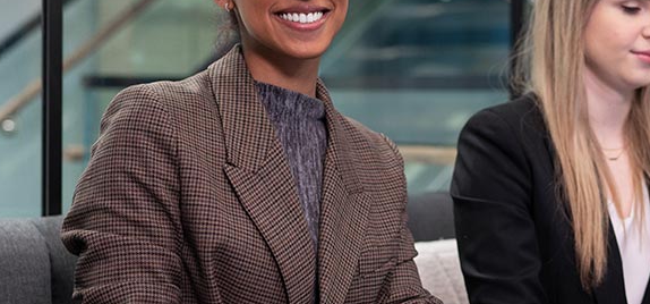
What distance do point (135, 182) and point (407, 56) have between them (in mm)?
2255

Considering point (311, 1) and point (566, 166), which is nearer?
point (311, 1)

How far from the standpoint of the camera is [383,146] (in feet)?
6.26

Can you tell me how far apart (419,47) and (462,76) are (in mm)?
163

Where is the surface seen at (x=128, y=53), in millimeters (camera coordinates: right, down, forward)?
(-454, -229, 3097)

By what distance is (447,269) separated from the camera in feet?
7.73

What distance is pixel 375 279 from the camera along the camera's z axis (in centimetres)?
178

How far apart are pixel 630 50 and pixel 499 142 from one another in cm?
26

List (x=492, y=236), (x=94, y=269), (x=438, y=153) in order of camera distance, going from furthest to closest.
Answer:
(x=438, y=153) → (x=492, y=236) → (x=94, y=269)

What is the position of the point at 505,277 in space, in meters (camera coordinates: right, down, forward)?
(0.28, 0.19, 1.99)

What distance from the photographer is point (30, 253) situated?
1.95 meters

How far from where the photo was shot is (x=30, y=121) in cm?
258

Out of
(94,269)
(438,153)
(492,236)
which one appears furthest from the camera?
(438,153)

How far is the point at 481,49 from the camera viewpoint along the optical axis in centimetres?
368

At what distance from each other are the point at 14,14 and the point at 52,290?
1419 mm

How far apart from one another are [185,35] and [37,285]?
57.1 inches

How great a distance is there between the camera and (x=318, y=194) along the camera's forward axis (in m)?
1.76

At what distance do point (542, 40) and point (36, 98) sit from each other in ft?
3.09

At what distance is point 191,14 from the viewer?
10.9 ft

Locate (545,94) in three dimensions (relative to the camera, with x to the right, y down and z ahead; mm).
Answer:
(363, -94, 2130)

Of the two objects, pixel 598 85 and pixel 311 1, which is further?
pixel 598 85

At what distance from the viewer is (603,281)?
6.72 feet

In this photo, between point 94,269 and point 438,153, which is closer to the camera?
point 94,269
